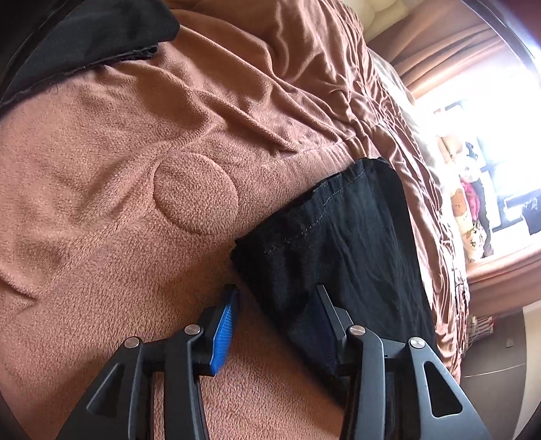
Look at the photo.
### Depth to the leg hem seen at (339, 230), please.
0.160m

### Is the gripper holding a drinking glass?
No, it is not.

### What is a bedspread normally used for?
It is normally used to cover a bed.

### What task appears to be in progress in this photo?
The gripper appears to be handling or folding a dark garment on a bed.

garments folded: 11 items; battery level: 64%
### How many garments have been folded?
11 items

